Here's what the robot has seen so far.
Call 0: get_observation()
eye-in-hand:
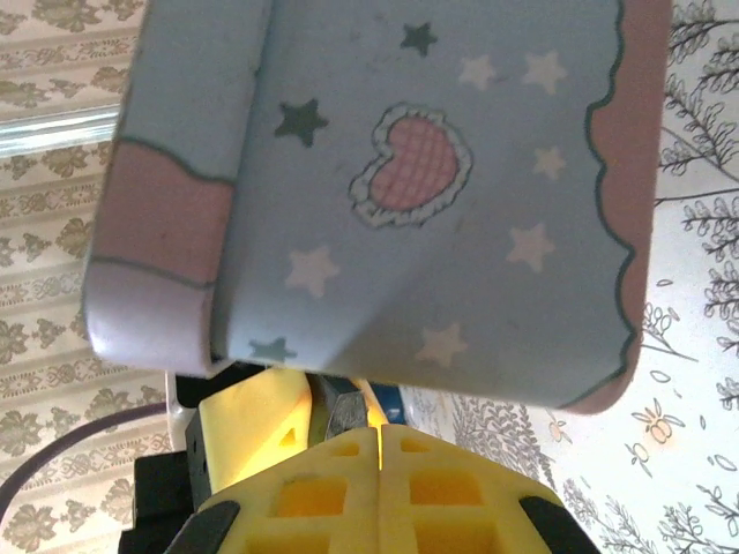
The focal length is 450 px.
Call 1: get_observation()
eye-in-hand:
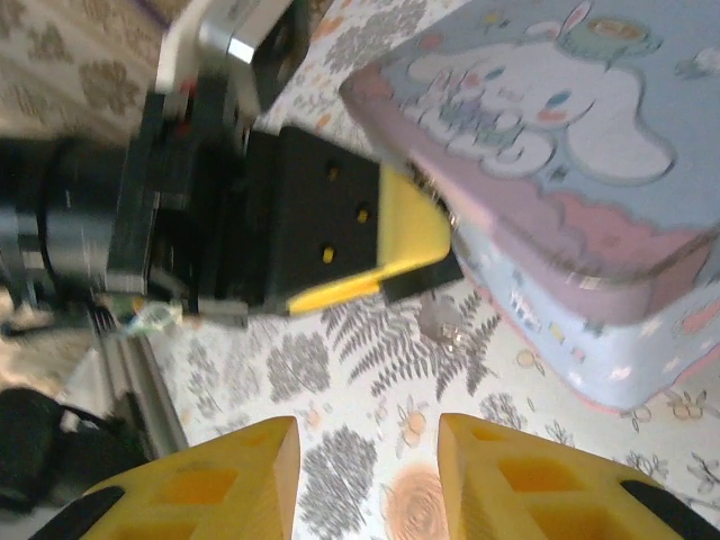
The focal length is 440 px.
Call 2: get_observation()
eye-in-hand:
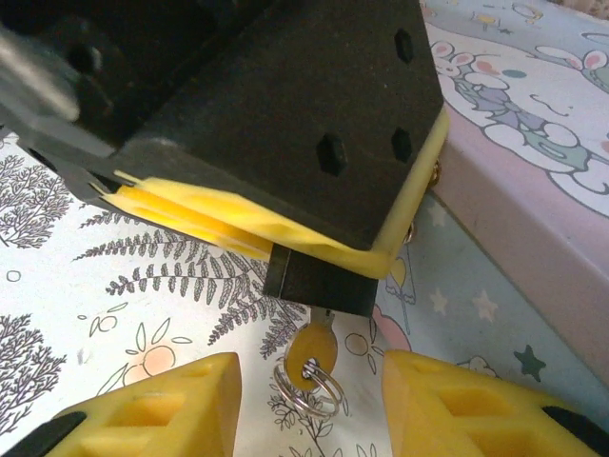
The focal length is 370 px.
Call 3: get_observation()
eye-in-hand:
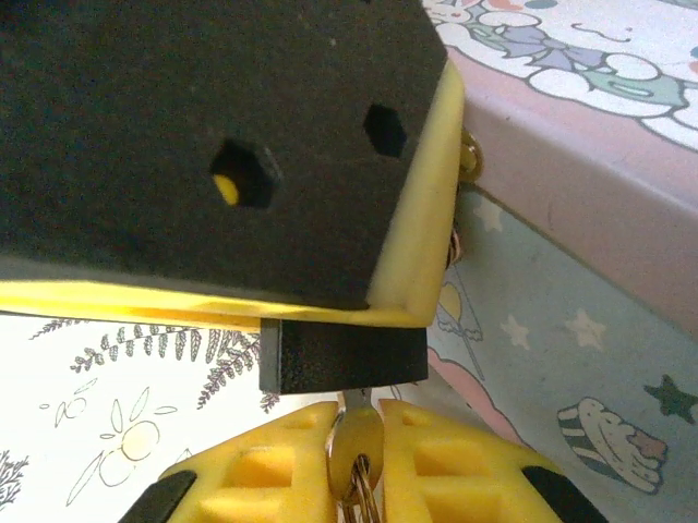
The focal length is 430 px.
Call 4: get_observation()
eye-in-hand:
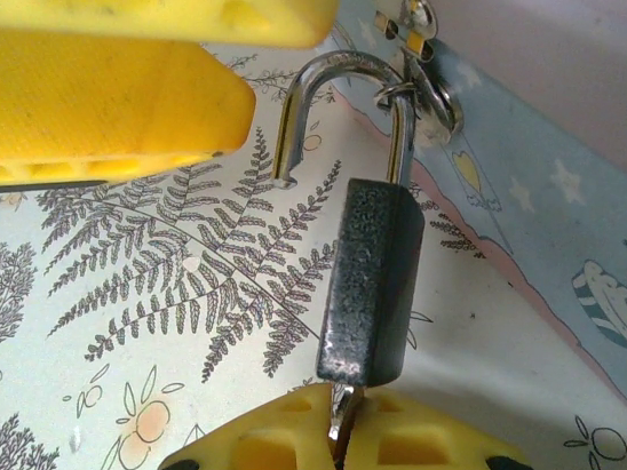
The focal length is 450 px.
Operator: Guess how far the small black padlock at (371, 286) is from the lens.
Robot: 6.8 centimetres.
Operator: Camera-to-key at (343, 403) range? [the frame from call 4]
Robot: 7.5 centimetres.
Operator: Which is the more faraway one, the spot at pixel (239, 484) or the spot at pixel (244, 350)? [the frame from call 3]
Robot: The spot at pixel (244, 350).
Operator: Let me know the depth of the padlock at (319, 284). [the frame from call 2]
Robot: 8.2 centimetres.
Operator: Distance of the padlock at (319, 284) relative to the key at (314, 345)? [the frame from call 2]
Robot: 2.1 centimetres.
